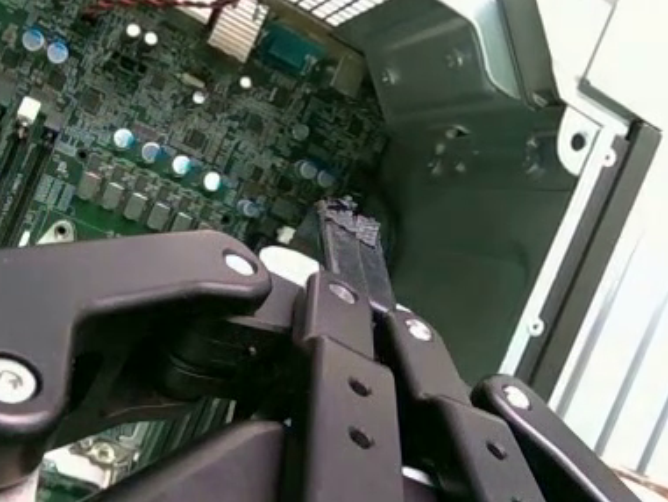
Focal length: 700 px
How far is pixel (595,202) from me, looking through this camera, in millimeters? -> 195 millimeters.
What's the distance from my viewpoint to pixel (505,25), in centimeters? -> 19.4 centimeters or so.
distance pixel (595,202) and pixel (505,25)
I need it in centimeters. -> Somewhere around 5.4 centimeters.
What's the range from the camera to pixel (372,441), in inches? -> 3.4 inches.
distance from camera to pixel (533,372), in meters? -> The depth is 0.192 meters.
